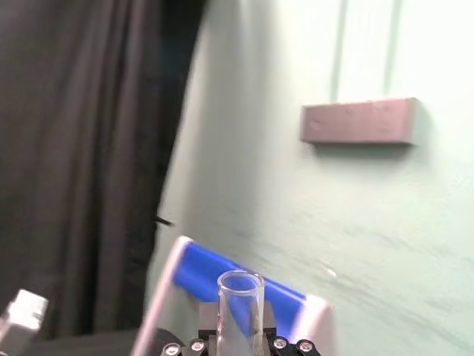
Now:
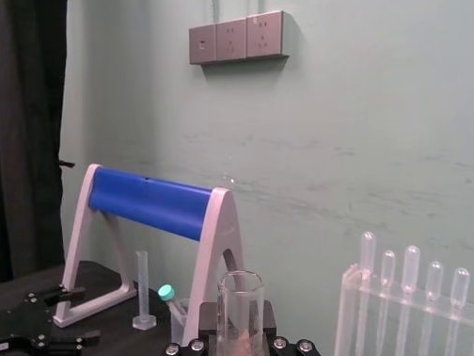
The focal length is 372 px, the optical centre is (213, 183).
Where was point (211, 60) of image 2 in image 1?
[325, 140]
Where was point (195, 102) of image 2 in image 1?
[300, 180]
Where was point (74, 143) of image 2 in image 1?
[175, 202]
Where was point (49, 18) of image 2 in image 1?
[172, 87]
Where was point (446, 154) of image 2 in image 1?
out of view
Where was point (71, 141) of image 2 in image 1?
[172, 200]
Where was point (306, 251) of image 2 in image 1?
out of view
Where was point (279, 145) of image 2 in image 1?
[394, 243]
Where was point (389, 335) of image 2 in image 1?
out of view
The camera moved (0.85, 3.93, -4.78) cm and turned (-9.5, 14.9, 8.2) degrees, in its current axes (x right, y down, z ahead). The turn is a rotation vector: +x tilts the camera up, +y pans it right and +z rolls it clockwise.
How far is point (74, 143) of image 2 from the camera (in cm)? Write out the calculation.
Match in image 1: (175, 202)
Lens distortion: small
With the camera's turn undone = (175, 202) rotated by (9.5, -14.9, -8.2) degrees = (71, 152)
Disparity in y = 152 - 143 = 9 px, too small to triangulate
Depth by eye ~ 138.3 cm
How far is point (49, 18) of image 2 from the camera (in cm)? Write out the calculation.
Match in image 1: (172, 87)
Lens distortion: small
With the camera's turn undone = (172, 87) rotated by (9.5, -14.9, -8.2) degrees = (43, 23)
Disparity in x = 43 - 49 = -6 px, too small to triangulate
Depth by eye ~ 109.5 cm
